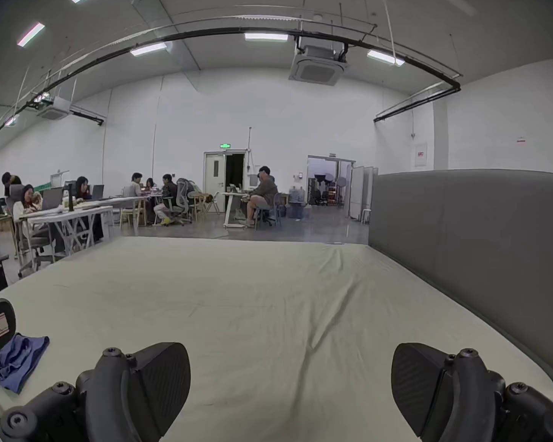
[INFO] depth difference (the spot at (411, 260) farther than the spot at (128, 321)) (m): 0.45
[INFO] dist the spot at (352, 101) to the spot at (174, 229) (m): 7.19
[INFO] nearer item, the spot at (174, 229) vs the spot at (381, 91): spot at (174, 229)
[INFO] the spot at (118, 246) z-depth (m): 1.22
